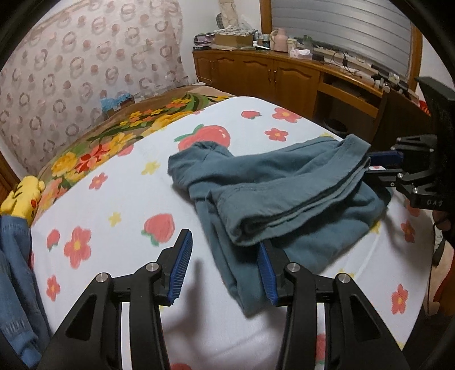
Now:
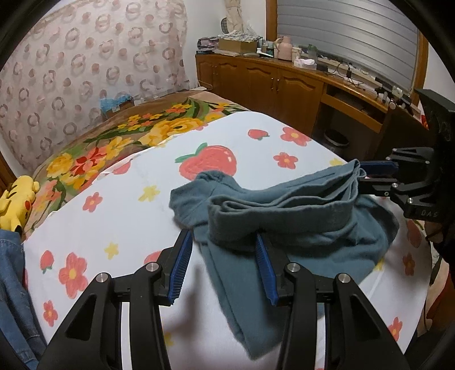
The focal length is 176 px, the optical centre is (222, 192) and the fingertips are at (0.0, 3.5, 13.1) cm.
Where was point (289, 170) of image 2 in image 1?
[280, 142]
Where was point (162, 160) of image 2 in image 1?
[162, 140]
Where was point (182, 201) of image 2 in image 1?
[178, 165]
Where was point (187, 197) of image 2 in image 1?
[182, 161]
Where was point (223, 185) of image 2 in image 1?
[216, 152]
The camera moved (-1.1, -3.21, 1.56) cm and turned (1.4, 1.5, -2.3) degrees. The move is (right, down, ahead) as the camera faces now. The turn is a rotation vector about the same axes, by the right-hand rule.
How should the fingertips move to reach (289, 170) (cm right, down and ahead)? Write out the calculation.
In image 1: (280, 142)
Lens distortion: too large to triangulate
Depth ≈ 21.8 cm
Right of the camera ≈ 8.8 cm
Down from the camera ≈ -2.9 cm
Offset = (right, down, depth) - fingertips = (8.8, -2.9, 21.8) - (0.0, 3.5, 13.1) = (8.8, -6.4, 8.7) cm
Would closing now pinch that exact spot? no
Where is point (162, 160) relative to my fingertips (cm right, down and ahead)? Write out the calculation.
In image 1: (162, 140)
Lens distortion: too large to triangulate
Depth ≈ 23.7 cm
Right of the camera ≈ -8.6 cm
Down from the camera ≈ -4.7 cm
Offset = (right, down, depth) - fingertips = (-8.6, -4.7, 23.7) - (0.0, 3.5, 13.1) = (-8.6, -8.2, 10.6) cm
Would closing now pinch that exact spot? no
